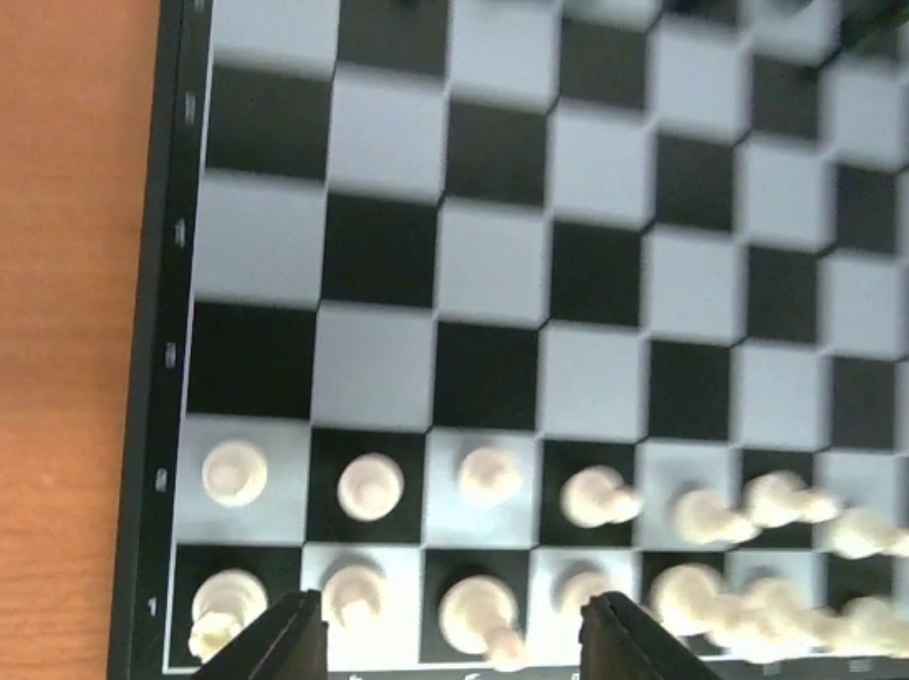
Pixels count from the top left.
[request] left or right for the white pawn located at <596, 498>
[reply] right
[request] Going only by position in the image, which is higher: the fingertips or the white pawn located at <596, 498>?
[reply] the white pawn located at <596, 498>
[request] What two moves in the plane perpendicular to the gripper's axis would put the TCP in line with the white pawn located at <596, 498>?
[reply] 3.9 centimeters right, 2.8 centimeters down
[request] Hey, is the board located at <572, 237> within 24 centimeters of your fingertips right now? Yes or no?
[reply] yes
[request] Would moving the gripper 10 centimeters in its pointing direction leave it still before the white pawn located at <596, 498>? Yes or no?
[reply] no
